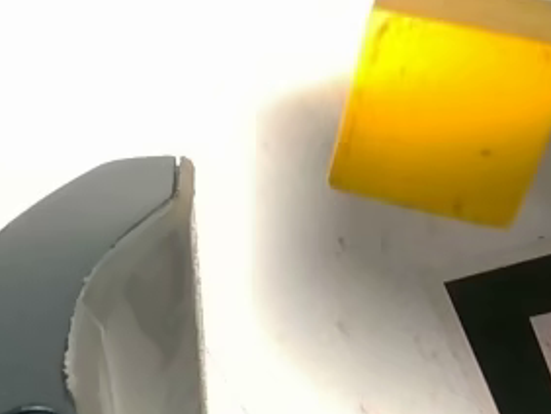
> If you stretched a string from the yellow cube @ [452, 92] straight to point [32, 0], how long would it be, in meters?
Just about 0.118 meters.
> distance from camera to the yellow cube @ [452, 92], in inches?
Somewhere near 6.2 inches.
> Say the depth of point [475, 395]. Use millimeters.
Estimated at 239 millimeters.
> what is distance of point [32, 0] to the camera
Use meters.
0.206 meters.
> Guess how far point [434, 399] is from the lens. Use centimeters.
It's 24.3 centimeters away.
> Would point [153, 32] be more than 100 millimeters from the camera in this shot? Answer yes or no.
yes
